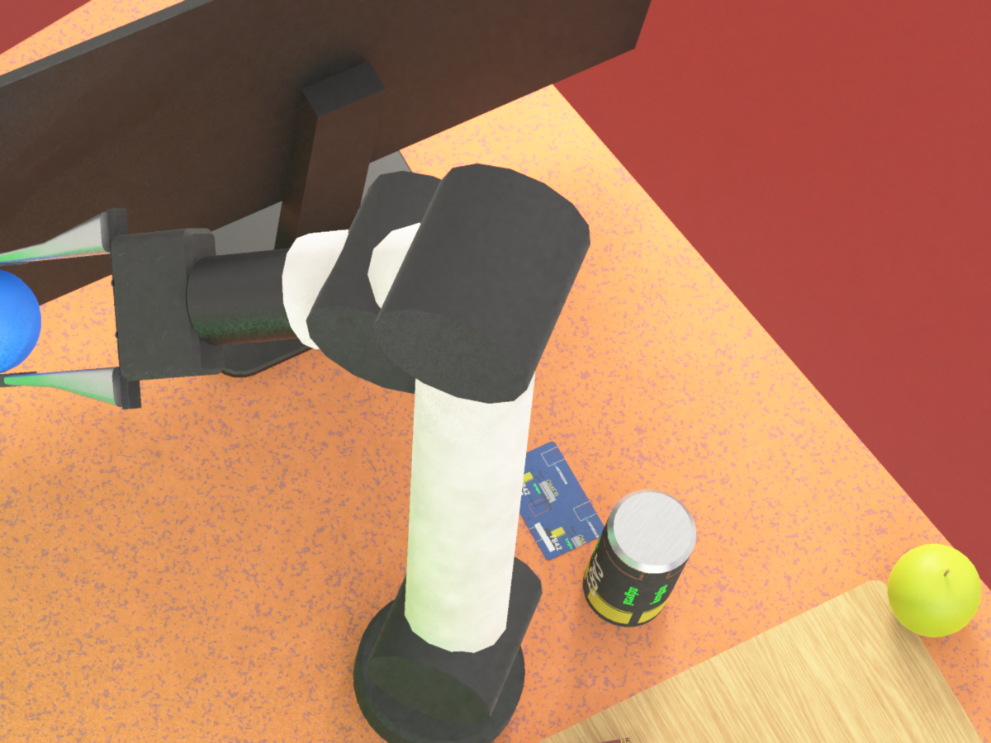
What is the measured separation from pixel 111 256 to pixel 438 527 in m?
0.279

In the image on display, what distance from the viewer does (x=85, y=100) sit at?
2266mm

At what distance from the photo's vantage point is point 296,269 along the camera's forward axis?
213.7 centimetres

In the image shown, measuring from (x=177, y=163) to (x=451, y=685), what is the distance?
16.47 inches

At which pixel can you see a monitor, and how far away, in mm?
(265, 117), 2436 mm

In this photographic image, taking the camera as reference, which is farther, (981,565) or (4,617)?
(981,565)

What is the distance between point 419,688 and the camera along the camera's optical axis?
2.427 m

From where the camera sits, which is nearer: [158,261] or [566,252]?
[566,252]

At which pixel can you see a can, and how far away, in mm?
[638, 558], 2478 mm

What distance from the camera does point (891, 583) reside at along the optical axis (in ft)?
8.493

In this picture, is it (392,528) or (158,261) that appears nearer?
(158,261)

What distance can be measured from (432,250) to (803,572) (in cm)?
76.4

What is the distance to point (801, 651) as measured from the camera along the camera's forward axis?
8.521 ft

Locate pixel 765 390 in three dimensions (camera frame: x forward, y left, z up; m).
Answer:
(2.686, -0.212, -0.015)

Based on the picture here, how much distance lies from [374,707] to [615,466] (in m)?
0.289

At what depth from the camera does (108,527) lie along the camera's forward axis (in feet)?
8.410

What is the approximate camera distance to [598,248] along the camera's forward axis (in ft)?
8.920

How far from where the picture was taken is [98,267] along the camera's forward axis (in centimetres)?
251.3

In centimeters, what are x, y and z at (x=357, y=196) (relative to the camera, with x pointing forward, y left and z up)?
(257.6, 10.4, 13.3)
